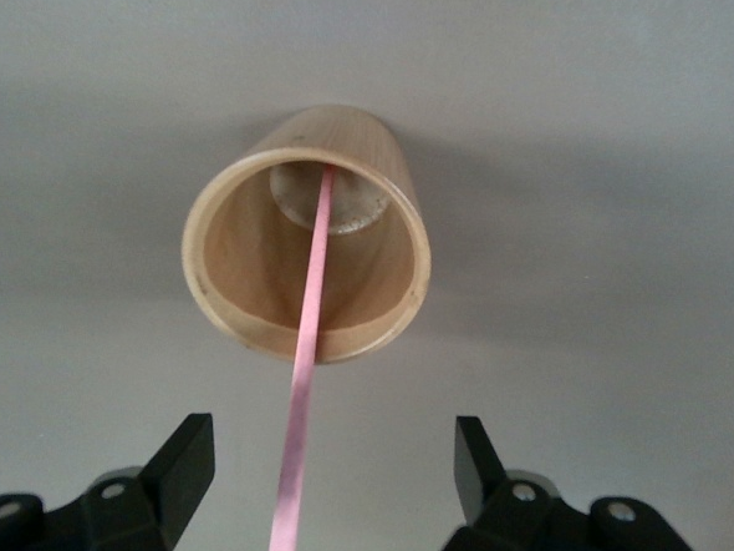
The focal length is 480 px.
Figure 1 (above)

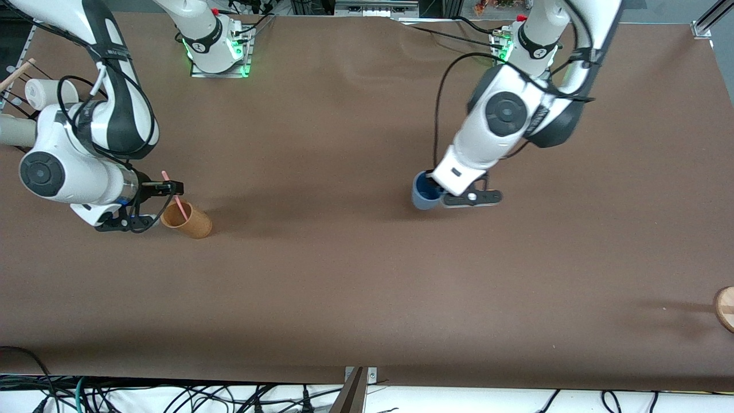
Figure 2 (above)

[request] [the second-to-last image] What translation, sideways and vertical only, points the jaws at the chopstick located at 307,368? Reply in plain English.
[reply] 1.1 cm to the left and 2.0 cm up, roughly.
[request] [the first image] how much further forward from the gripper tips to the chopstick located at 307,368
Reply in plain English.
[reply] About 0.7 cm along the axis.
